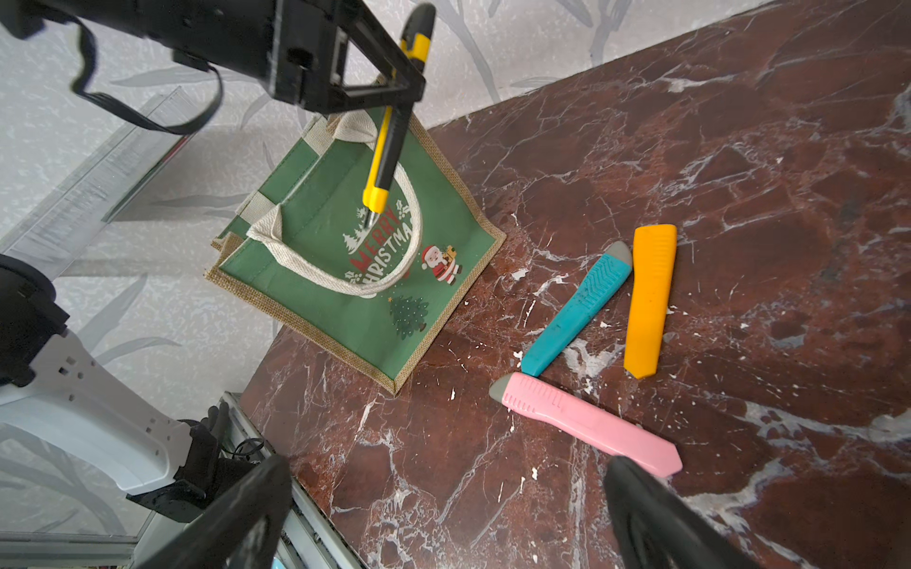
Query: Measure the gap from the fingertips to the teal knife at (x=612, y=269).
Result: 28.1 centimetres
Query: Quick sanity check: is the wide pink knife at (x=533, y=398) closer than 30 centimetres to the end effector tips? (Y/N)
Result: Y
